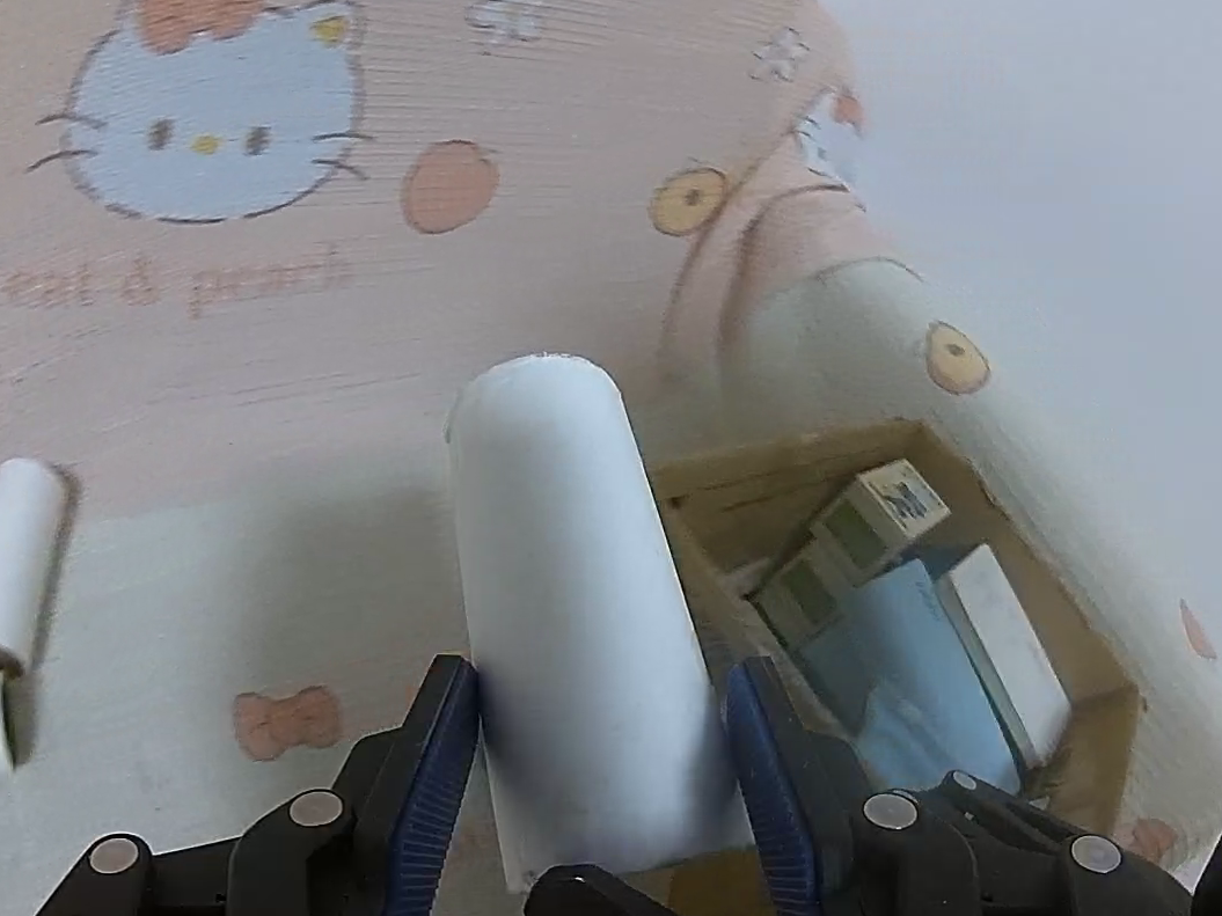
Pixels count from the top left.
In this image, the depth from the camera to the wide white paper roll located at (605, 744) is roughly 10.5 centimetres.
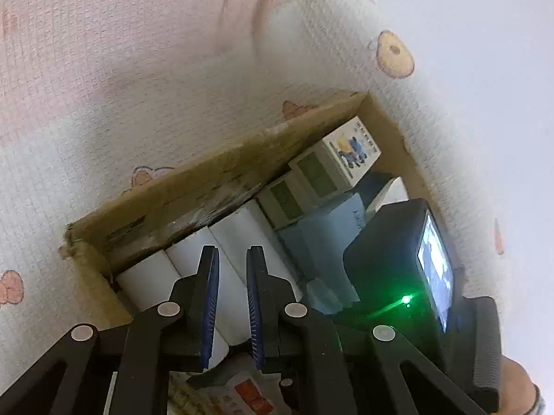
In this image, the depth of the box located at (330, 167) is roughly 22.7 centimetres.
